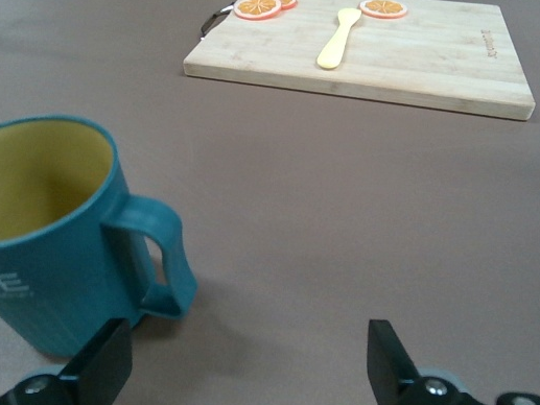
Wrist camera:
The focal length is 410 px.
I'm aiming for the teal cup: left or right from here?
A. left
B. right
A.

